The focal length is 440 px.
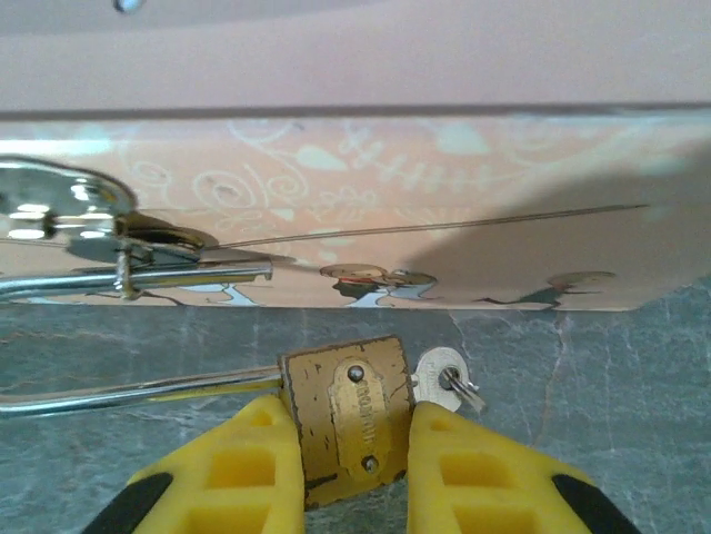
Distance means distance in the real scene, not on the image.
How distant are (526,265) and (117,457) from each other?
0.382 feet

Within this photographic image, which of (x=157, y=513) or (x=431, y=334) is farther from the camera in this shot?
(x=431, y=334)

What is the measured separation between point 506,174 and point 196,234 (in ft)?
0.169

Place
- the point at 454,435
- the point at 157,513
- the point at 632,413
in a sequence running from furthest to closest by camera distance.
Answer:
the point at 632,413 → the point at 454,435 → the point at 157,513

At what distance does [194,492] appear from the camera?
6.0 cm

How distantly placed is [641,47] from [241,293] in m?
0.095

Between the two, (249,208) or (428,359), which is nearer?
(249,208)

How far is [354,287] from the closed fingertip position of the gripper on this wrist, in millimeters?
32

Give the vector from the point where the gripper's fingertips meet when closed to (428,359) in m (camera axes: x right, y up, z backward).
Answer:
(0.018, 0.009, -0.027)

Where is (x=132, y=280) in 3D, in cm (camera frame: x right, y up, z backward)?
(-4.4, -0.3, -8.3)

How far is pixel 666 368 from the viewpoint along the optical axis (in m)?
0.115

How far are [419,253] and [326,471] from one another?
4.5 centimetres

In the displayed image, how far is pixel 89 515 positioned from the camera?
0.370 ft

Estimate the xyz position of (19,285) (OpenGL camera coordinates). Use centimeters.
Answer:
(-6.8, -0.4, -8.6)

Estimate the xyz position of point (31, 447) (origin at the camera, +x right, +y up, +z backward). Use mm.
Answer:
(-91, -51, -120)

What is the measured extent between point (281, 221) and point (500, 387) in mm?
79

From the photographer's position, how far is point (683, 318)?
0.119m

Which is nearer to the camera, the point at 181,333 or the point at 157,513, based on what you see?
the point at 157,513

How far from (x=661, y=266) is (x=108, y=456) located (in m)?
0.143

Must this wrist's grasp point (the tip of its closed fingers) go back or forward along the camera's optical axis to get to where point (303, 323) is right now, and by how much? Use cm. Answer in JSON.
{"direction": "forward", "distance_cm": 3.3}

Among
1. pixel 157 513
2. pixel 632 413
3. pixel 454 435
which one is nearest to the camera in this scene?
pixel 157 513

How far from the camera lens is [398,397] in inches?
3.49

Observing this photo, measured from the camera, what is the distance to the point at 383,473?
8.4 centimetres

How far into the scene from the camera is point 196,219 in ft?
0.229

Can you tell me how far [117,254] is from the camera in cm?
8.0

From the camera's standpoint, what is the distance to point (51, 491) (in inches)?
4.55

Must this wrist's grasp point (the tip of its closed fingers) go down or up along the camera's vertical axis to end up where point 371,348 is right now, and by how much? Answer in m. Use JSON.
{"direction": "up", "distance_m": 0.017}
